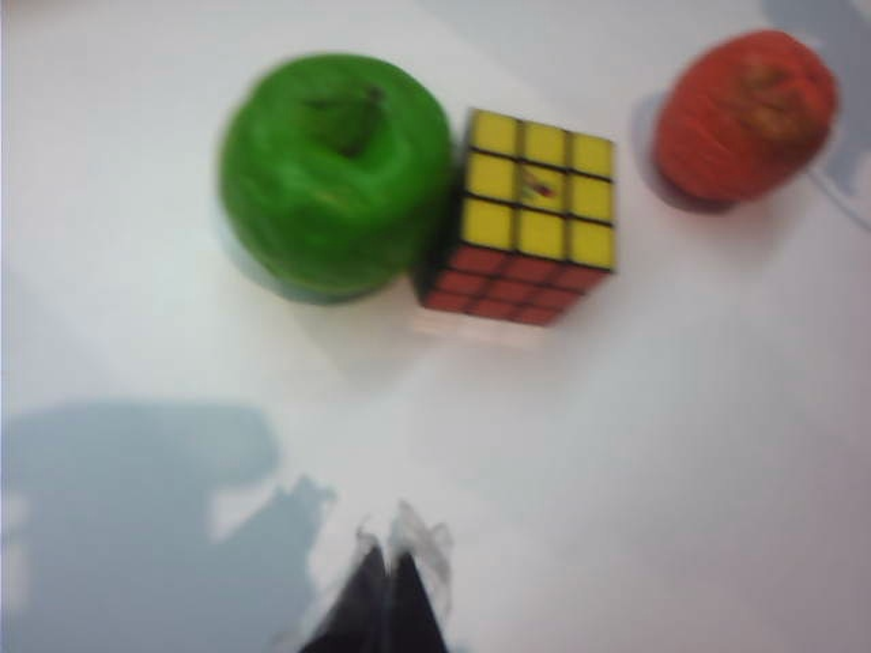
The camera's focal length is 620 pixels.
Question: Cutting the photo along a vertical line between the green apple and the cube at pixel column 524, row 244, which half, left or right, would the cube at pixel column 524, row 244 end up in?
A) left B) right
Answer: B

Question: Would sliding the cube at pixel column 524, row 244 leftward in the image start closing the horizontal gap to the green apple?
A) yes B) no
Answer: A

